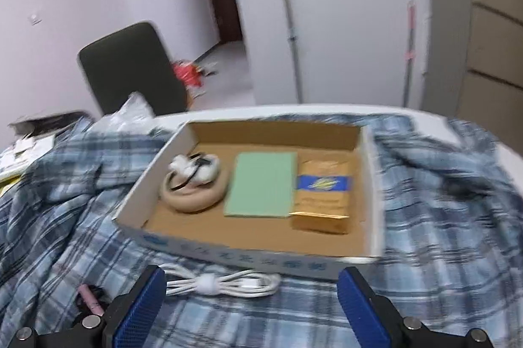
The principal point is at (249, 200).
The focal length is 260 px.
Report the vector from the camera to the green card as three numbers in centimeters, with axes x right, y down, z forward.
Answer:
(1.6, -2.0, 29.1)
Camera-frame coordinates of the gold cigarette pack (x right, y down, z forward), in centimeters?
Answer:
(6.7, 0.6, 23.3)
